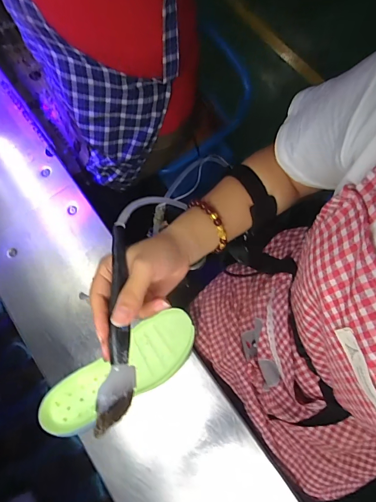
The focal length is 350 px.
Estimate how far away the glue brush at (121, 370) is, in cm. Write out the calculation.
Edge pixels: (124, 227), (104, 433)
True span across the view ~ 17.7 cm
Apparent span = sqrt((124 - 104)**2 + (433 - 227)**2) = 207 px
Distance = focal length * true span / apparent span = 350 * 17.7 / 207 = 29.9 cm
